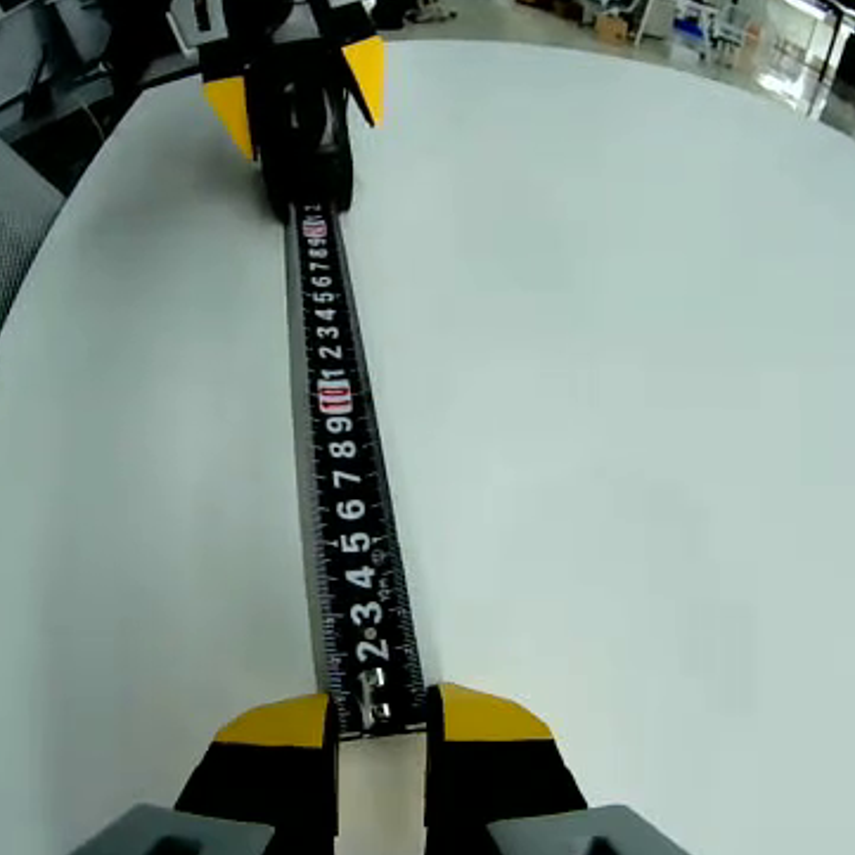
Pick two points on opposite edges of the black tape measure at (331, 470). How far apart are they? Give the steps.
Physical size ~ 2.3 cm
Edge pixels: (304, 475), (381, 463)
Apparent size = sqrt((381 - 304)**2 + (475 - 463)**2) = 78 px
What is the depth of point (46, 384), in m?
0.18
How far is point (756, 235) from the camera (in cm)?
22.2
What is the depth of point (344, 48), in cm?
18.7
